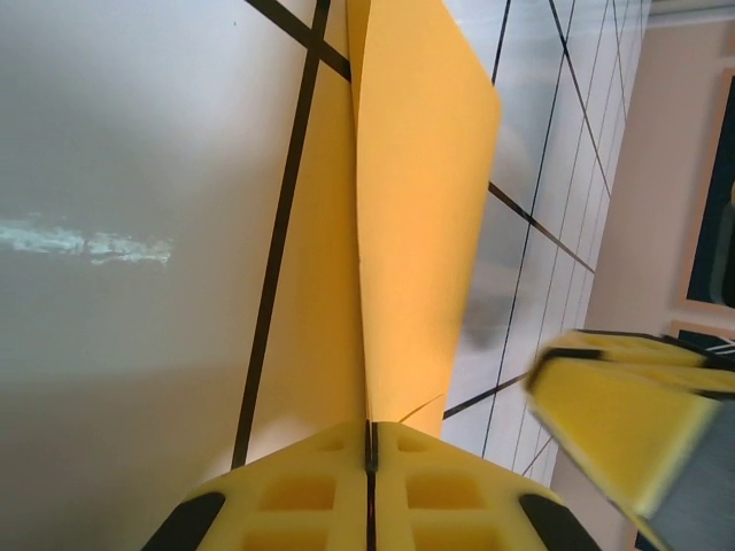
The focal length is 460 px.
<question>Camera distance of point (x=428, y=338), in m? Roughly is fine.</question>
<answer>0.16m.</answer>
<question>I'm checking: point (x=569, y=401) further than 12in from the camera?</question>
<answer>No.</answer>
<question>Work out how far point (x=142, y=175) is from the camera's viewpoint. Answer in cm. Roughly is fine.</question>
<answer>7cm.</answer>
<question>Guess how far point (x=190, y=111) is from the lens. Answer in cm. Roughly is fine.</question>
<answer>7cm.</answer>
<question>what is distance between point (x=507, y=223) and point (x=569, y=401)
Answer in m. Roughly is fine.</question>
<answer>0.12m.</answer>
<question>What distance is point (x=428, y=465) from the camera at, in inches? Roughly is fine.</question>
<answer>3in.</answer>
